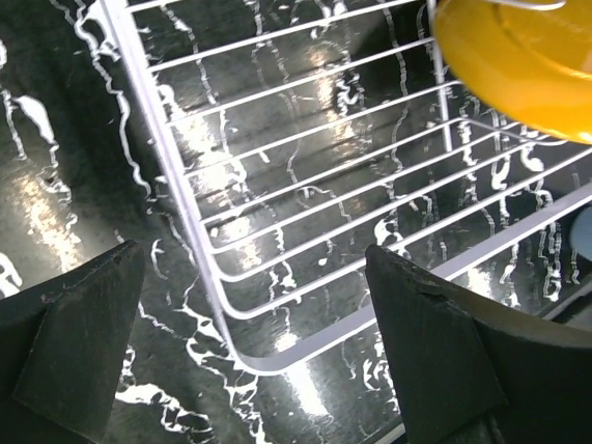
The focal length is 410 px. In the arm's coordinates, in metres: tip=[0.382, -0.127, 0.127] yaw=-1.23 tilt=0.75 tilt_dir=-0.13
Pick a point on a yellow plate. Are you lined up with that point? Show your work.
Yellow plate: at (519, 50)
Where the gripper would land if it went straight down: (188, 194)
Error right in the picture ≈ 0.185 m
Error up in the picture ≈ 0.088 m
Picture right, in the arm's axes = (cos(yaw), sin(yaw)) = (cos(-1.23), sin(-1.23)) = (0.334, -0.942)
Picture up, in the arm's axes = (-sin(yaw), cos(yaw)) = (0.942, 0.334)
Move = error right * picture right + error up * picture up = 0.185 * (0.334, -0.942) + 0.088 * (0.942, 0.334) = (0.145, -0.145) m
Target = tip + move = (0.382, -0.127) + (0.145, -0.145) = (0.527, -0.272) m
Length of the move = sqrt(0.145^2 + (-0.145)^2) = 0.205 m
Lined up (within 0.02 m)? 0.205 >= 0.02, so no
